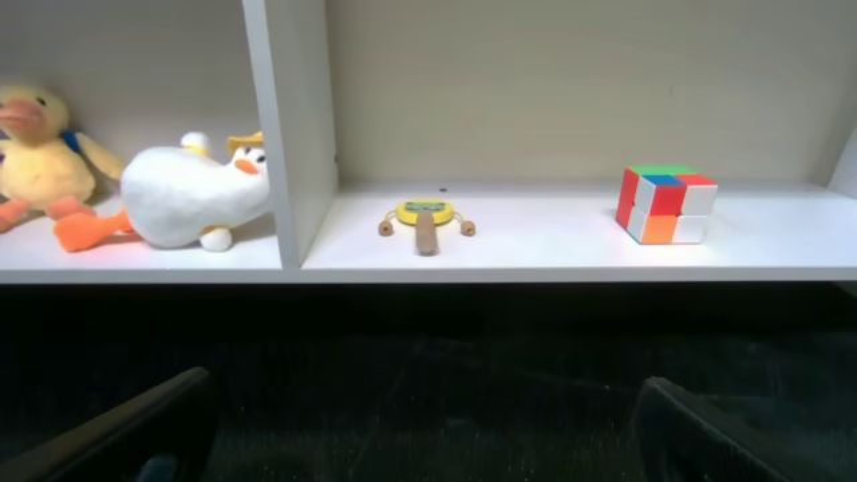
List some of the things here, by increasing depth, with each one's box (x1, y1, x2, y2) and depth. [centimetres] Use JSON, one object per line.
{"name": "white duck plush toy", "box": [55, 133, 270, 252], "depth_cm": 32.6}
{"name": "colorful puzzle cube", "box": [616, 166, 718, 244], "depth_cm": 33.5}
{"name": "yellow rattle drum", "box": [379, 198, 475, 256], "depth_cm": 37.5}
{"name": "yellow duck plush toy", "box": [0, 87, 125, 233], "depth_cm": 37.9}

